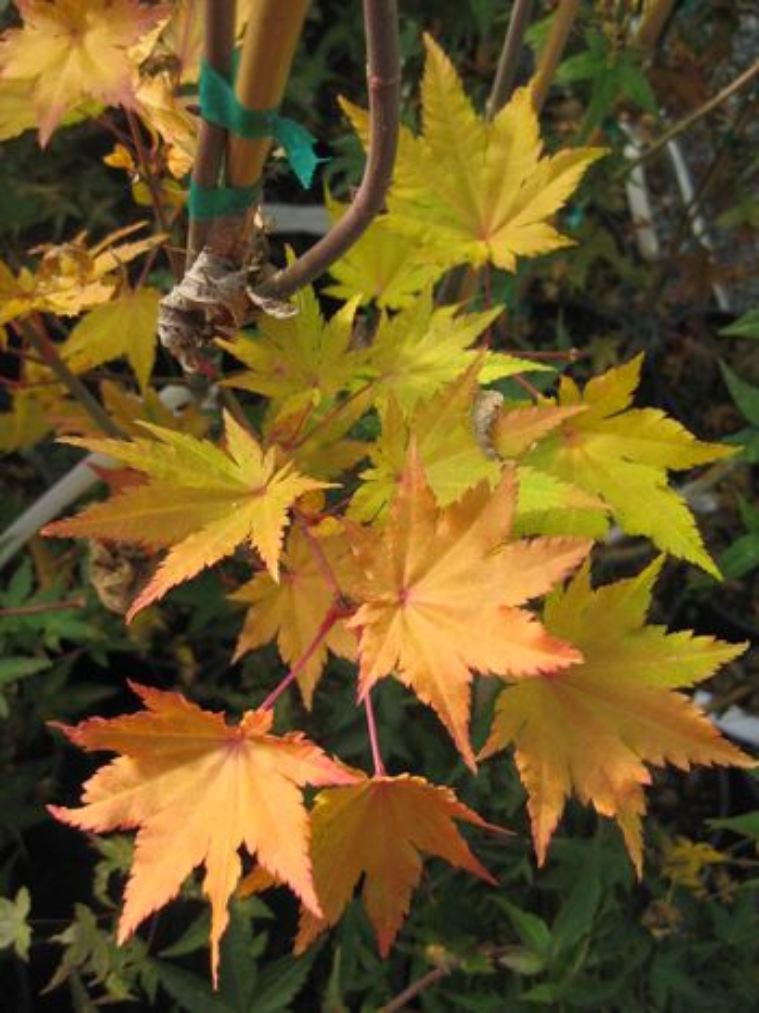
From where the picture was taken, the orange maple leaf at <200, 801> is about 36.4 cm away.
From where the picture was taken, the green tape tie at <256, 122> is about 35.9 cm away.
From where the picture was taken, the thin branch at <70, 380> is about 46.8 cm away.
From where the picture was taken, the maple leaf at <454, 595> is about 35.8 cm away.
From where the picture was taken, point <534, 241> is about 44.1 cm away.
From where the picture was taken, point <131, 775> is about 36.3 cm away.
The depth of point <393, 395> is 41.0 cm.
